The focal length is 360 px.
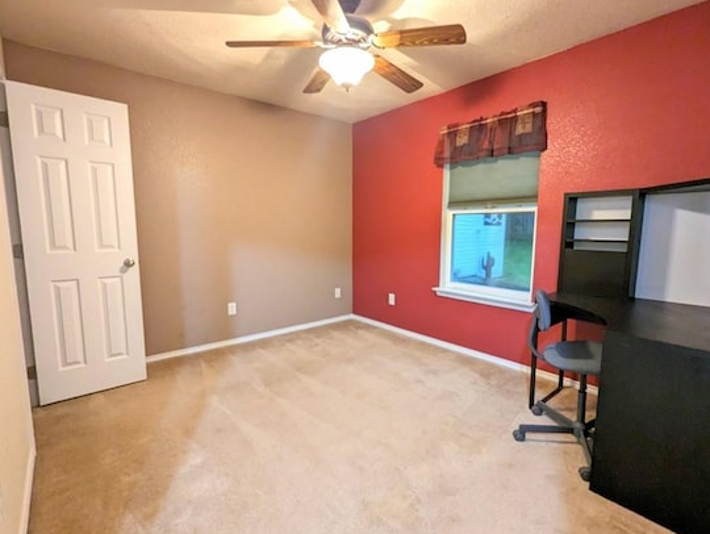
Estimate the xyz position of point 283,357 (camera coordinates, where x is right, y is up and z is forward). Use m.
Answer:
(-0.66, -0.83, 3.30)

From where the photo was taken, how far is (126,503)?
1.59 m

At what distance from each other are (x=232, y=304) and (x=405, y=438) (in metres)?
2.25

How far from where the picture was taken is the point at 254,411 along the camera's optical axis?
2.37m

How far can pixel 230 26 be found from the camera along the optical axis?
220 centimetres

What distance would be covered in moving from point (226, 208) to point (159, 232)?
64 centimetres

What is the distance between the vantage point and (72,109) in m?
2.40

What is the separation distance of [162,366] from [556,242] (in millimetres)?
3390

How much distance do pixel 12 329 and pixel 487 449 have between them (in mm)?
2476

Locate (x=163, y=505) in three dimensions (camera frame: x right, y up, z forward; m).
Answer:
(-0.84, -1.05, 1.58)

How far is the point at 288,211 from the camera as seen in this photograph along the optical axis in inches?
154

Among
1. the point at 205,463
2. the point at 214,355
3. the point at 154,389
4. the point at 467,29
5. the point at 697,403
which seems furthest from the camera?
the point at 214,355

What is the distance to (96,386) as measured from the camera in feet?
8.64

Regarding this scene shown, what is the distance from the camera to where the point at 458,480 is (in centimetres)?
173

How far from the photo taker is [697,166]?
81.0 inches

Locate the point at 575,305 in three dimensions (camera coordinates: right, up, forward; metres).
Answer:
(1.34, -0.24, 2.17)

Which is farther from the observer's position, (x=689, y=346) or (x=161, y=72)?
(x=161, y=72)

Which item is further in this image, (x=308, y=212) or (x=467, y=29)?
(x=308, y=212)

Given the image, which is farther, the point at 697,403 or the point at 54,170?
the point at 54,170

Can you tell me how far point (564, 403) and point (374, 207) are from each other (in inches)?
105

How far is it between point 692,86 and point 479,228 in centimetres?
165

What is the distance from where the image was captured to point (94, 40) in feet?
7.81

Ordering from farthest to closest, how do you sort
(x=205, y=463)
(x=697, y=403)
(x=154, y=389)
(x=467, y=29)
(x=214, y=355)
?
(x=214, y=355) > (x=154, y=389) > (x=467, y=29) > (x=205, y=463) > (x=697, y=403)
